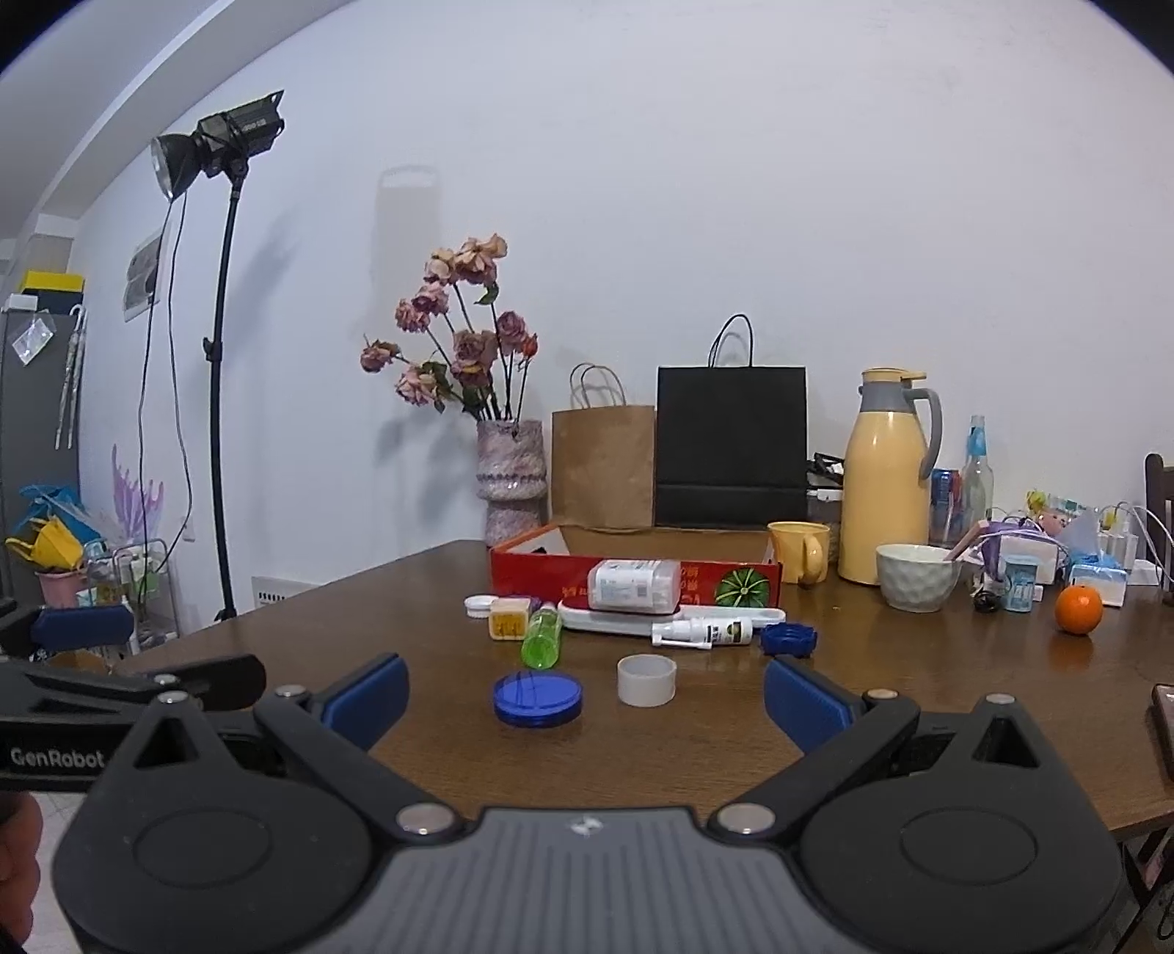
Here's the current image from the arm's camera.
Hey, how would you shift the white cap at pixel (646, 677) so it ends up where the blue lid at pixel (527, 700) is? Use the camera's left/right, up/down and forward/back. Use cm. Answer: left 8.5 cm / down 1.5 cm / back 0.9 cm
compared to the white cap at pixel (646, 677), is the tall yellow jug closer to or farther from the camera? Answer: farther
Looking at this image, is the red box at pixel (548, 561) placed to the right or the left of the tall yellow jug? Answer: left
